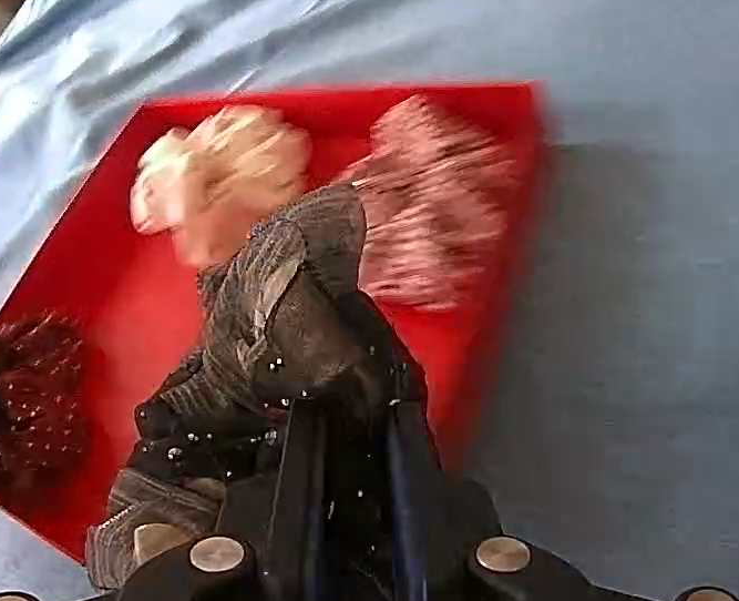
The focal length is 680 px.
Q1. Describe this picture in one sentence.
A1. A black gripper holds a grey-brown and black scrunchie-like piece of fabric above a red tray containing cream, pink and dark red gathered fabric items, all on a light blue cloth.

Q2. Work out how far the grey-brown fabric scrunchie at <280, 321> is from the camera's viewpoint.
A2. 11.7cm

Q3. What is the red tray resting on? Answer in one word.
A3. Fabric

Q4. I need to know if the spot at pixel <506, 578> is closer than 20cm to the camera. (Y/N)
A4. Y

Q5. Of the spot at pixel <245, 294> and the spot at pixel <217, 247>, which lies nearer to the camera?
A5. the spot at pixel <245, 294>

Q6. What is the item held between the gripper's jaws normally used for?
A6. It looks like a scrunchie, which is normally used to tie back hair.

